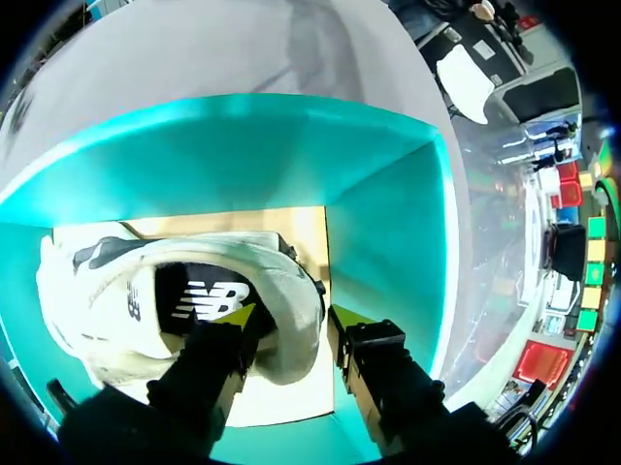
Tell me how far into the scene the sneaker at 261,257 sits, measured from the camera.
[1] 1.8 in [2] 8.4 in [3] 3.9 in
3
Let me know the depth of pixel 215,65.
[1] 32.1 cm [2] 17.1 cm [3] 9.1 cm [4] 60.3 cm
2
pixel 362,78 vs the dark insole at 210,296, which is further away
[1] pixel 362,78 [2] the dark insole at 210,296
1
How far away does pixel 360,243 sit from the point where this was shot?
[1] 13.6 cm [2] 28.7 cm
1
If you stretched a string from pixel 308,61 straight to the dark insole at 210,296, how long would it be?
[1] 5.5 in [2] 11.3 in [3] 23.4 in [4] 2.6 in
2
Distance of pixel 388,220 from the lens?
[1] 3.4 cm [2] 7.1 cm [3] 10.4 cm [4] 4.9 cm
3
